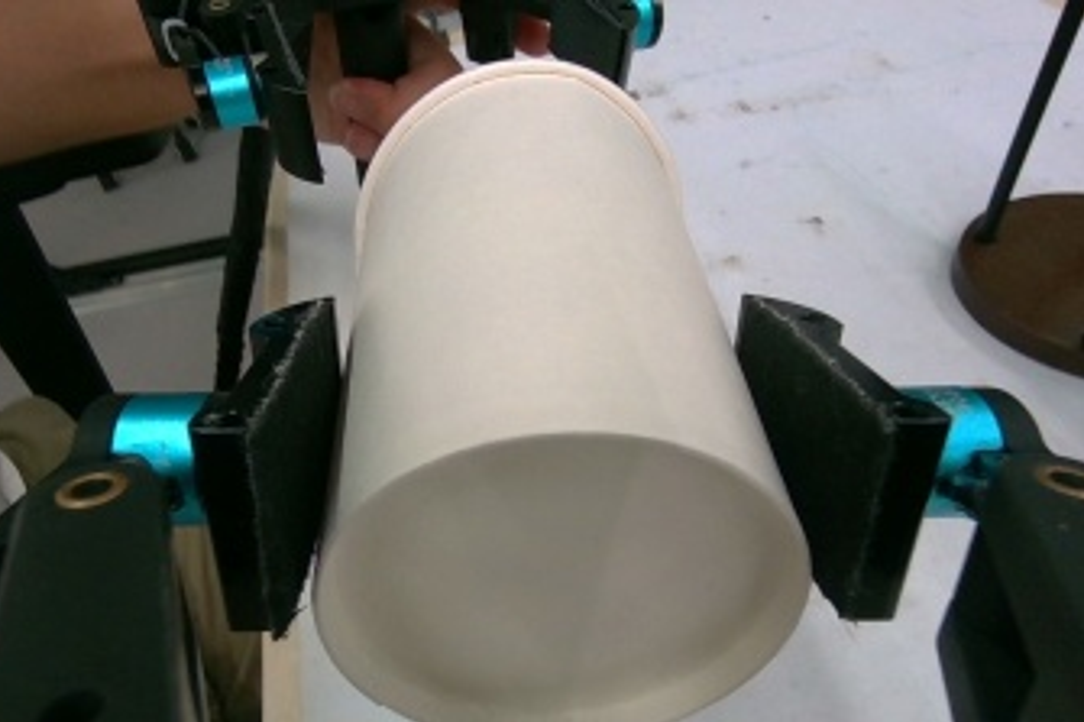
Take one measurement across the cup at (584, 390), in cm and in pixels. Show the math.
True span ≈ 5.2 cm
Edges: (336, 479), (727, 340)
Span in the image = sqrt((727 - 336)^2 + (479 - 340)^2) = 415 px
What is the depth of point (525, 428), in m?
0.070
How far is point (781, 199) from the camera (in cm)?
35.1
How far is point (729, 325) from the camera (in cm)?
29.9
